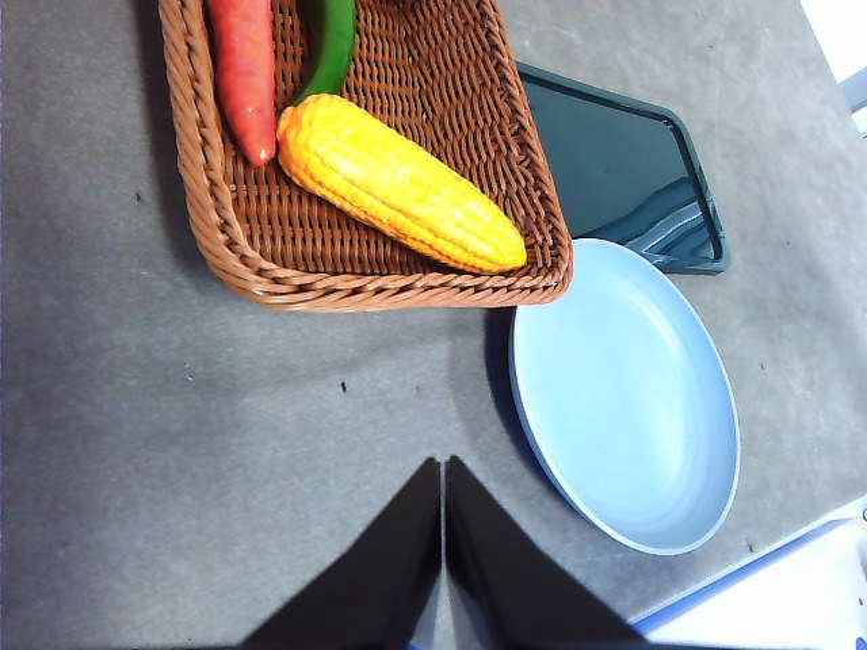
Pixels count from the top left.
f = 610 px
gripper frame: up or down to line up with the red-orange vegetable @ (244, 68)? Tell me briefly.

Go up.

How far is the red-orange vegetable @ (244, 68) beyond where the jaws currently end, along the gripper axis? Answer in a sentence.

Only counting the approach direction, the red-orange vegetable @ (244, 68) is forward of the fingertip plane by 20.6 cm.

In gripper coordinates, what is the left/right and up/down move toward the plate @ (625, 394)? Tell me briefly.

It's 12.1 cm to the right and 11.7 cm down.

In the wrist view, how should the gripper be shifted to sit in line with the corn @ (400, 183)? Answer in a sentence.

In the wrist camera view, aligning the jaws with the corn @ (400, 183) takes a move of 2.2 cm to the left and 3.2 cm up.

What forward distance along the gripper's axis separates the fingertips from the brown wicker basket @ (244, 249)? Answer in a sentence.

Only counting the approach direction, the brown wicker basket @ (244, 249) is forward of the fingertip plane by 12.3 cm.

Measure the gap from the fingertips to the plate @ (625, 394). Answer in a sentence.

The straight-line distance between the gripper tips and the plate @ (625, 394) is 31.5 cm.

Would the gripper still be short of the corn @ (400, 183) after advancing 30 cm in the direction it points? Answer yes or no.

No

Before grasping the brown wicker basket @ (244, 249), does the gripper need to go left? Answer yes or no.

Yes

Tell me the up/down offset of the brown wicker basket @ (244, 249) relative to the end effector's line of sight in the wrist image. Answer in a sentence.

In the end effector's frame, the brown wicker basket @ (244, 249)'s up/down displacement from the approach line is 1.6 cm up.

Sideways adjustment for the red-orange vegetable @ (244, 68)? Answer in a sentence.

Taken left-right from the claw, the red-orange vegetable @ (244, 68) is located 9.4 cm to the left.

